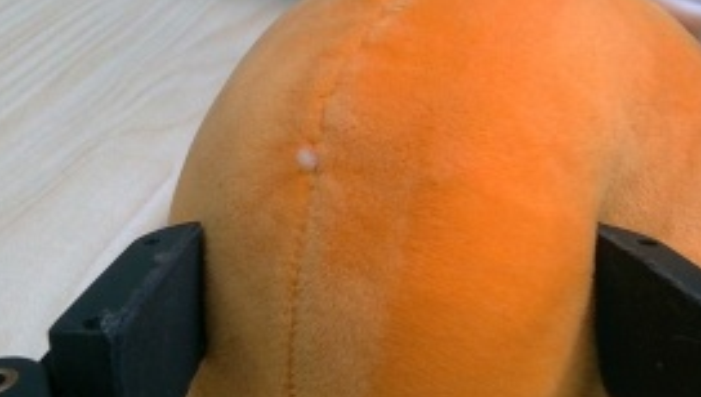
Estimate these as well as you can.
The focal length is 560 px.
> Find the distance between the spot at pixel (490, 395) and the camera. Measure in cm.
7.5 centimetres, roughly.
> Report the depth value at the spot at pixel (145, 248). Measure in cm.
8.2 centimetres or so.
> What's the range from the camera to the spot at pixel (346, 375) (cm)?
I'd estimate 7.6 centimetres.
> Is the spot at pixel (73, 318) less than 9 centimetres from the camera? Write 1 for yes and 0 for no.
1
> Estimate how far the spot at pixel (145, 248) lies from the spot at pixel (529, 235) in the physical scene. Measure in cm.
Around 5.5 centimetres, point to point.
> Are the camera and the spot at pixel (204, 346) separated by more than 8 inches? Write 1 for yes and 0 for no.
0
